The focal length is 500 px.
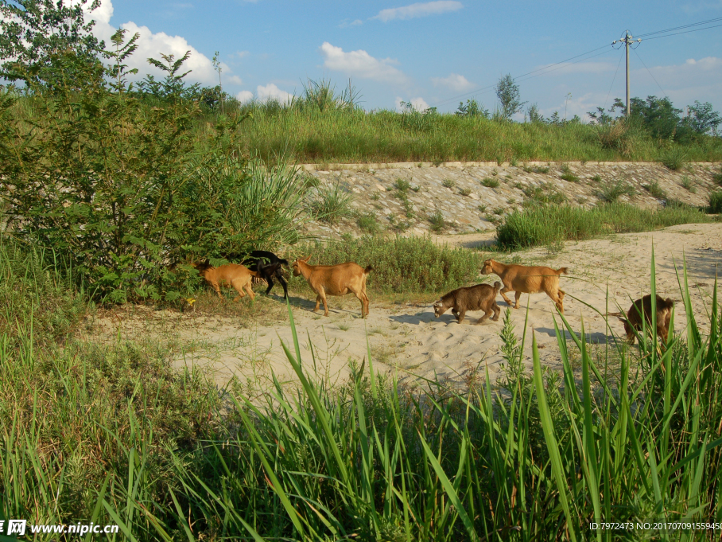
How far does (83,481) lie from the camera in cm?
237

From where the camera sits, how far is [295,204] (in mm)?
7494

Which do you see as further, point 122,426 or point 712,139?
point 712,139

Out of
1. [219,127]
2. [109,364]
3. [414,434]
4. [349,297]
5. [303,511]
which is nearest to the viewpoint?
[303,511]

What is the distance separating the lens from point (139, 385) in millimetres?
2933

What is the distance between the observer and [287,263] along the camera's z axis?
645 cm

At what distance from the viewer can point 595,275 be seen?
23.3ft

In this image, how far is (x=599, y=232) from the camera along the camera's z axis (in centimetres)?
1012

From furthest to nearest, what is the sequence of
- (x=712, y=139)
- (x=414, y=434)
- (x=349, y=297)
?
(x=712, y=139) > (x=349, y=297) > (x=414, y=434)

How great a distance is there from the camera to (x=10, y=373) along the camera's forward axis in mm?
3117

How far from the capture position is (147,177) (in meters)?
4.83

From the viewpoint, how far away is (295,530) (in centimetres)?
185

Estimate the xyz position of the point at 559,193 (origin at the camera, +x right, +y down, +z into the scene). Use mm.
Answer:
(5766, -2243, 14654)

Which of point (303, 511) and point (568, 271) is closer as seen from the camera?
point (303, 511)

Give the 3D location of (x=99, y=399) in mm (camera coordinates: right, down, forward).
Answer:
(-1539, 759, 2953)

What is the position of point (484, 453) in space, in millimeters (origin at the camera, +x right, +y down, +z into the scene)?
(540, 795, 2199)

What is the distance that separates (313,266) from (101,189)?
2305 mm

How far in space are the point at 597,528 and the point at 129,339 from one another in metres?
3.77

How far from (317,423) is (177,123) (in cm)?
379

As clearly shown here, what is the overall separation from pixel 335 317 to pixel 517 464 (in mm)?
3747

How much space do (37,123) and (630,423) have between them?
17.4ft

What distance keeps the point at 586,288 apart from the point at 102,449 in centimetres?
593

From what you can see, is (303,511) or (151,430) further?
(151,430)
